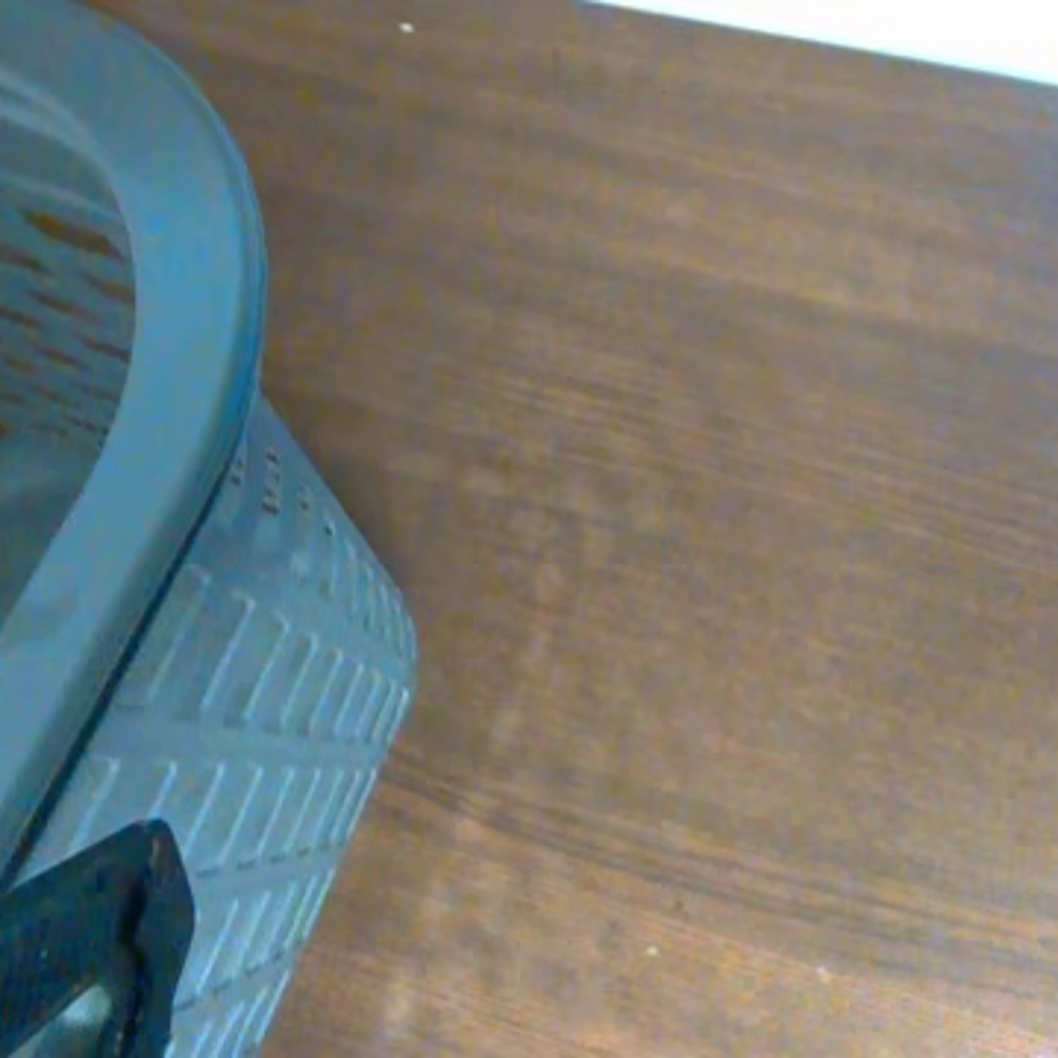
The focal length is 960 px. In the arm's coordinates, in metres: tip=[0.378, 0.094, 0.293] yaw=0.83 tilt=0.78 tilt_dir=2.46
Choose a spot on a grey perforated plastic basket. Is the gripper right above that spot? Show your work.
Grey perforated plastic basket: pixel (63, 615)
Where the gripper would land: (706, 854)
Gap right in the image ≈ -0.085 m
Gap up in the image ≈ 0.032 m
Image right, in the arm's axes = (cos(yaw), sin(yaw)) = (cos(0.83), sin(0.83)) = (0.675, 0.738)
Image up, in the arm's axes = (-sin(yaw), cos(yaw)) = (-0.738, 0.675)
Move = gap right * image right + gap up * image up = -0.085 * (0.675, 0.738) + 0.032 * (-0.738, 0.675) = (-0.081, -0.041) m
New position = tip + move = (0.378, 0.094) + (-0.081, -0.041) = (0.297, 0.053) m
Length of the move = sqrt((-0.081)^2 + (-0.041)^2) = 0.091 m
Lined up (within 0.02 m)? 0.091 >= 0.02, so no
